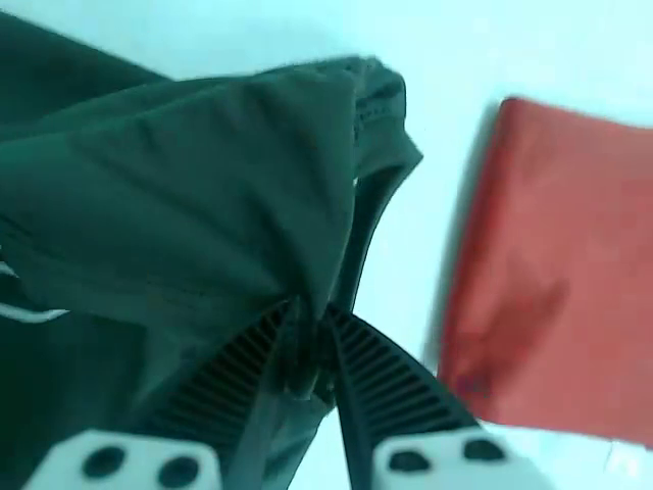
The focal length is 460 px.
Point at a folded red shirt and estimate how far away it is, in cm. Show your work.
Location: (551, 264)
Edge pixels: (536, 427), (586, 115)
Span in pixels = √((586 - 536)² + (427 - 115)²) = 316 px
True span ≈ 13.1 cm
Depth = focal length × true span / span in pixels = 460 × 13.1 / 316 = 19.1 cm
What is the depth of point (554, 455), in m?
0.23
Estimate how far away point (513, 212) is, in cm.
19.0
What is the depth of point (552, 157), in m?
0.19
